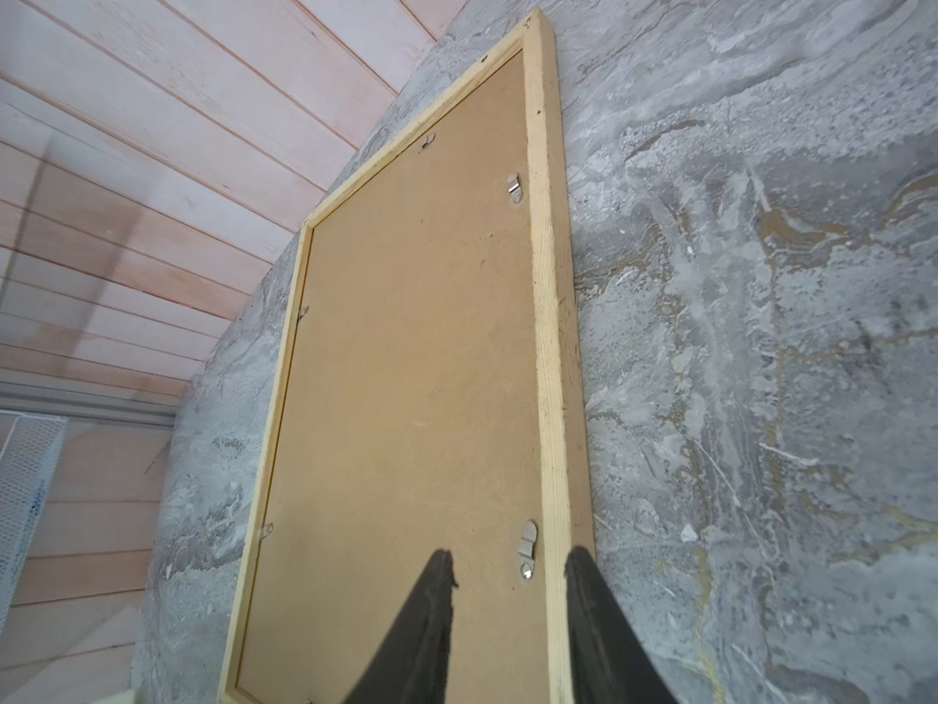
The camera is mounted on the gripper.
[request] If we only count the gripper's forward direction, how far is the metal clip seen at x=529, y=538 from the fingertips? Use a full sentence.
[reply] The approach depth from the fingertips to the metal clip seen at x=529, y=538 is about 6.2 centimeters.
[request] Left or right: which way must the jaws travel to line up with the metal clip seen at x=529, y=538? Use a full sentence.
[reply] Aligning the TCP with the metal clip seen at x=529, y=538 requires a shift to the right.
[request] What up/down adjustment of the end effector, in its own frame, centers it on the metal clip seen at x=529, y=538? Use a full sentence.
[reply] For the arm to point straight at the metal clip seen at x=529, y=538, its up/down shift in the gripper's frame is 6.8 centimeters down.
